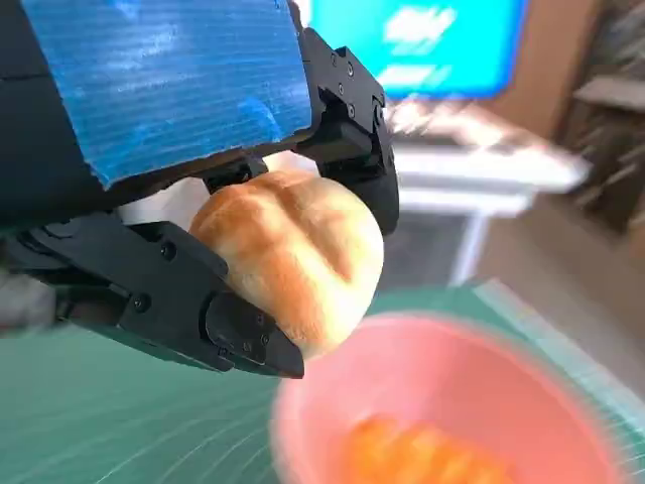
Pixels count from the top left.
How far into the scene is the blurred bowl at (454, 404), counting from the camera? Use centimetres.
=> 31 cm.
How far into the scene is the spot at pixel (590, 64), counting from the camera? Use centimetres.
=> 271 cm.
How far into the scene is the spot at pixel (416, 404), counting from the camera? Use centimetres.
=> 32 cm.
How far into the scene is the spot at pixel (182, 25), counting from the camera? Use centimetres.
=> 6 cm.
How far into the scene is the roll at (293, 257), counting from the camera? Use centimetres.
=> 12 cm.
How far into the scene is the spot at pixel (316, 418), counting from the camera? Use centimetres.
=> 28 cm.
